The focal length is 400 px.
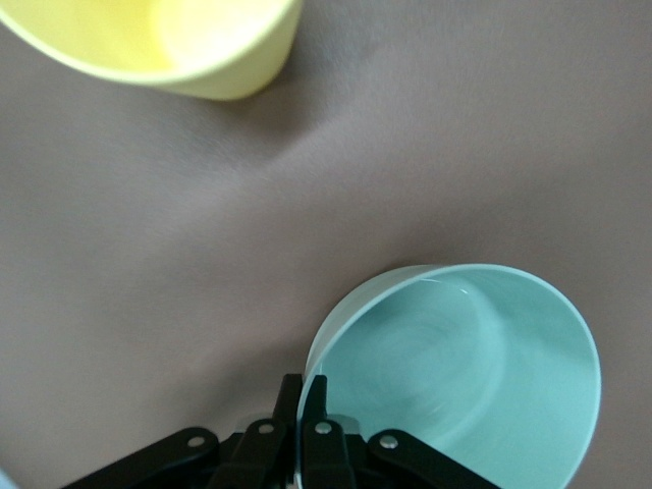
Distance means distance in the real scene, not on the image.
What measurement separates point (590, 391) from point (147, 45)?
0.21m

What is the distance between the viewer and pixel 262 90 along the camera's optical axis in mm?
160

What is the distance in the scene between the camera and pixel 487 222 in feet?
0.58

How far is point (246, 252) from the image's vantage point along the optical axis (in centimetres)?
17.3

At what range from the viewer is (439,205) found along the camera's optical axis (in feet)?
0.57

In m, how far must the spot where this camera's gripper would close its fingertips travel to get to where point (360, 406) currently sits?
0.04

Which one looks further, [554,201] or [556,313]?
[554,201]

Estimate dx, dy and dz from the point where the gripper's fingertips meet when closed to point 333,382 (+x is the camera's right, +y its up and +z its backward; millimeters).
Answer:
(12, -2, -24)

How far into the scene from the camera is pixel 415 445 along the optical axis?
0.11 meters

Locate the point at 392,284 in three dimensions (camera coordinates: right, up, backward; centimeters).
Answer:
(2.3, -1.3, -14.5)

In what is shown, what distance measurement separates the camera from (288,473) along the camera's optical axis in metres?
0.13

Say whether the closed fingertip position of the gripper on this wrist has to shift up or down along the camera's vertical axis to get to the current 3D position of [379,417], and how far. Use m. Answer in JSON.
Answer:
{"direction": "down", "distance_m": 0.021}

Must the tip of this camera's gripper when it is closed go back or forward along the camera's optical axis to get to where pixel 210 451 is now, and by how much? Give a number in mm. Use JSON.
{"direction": "back", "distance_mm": 57}

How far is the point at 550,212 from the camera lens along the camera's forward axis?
0.18m

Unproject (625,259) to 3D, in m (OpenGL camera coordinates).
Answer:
(0.139, -0.005, -0.183)

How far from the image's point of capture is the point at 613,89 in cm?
16.8

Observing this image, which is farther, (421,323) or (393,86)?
(421,323)

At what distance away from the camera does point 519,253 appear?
18.0 centimetres

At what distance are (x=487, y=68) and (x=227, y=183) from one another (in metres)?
0.12

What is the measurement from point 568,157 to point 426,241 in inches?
2.87

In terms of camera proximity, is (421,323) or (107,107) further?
(421,323)

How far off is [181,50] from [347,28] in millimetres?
66

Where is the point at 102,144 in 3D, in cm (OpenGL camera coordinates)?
(-9.3, 4.3, -16.1)

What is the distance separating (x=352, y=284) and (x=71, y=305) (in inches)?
4.92
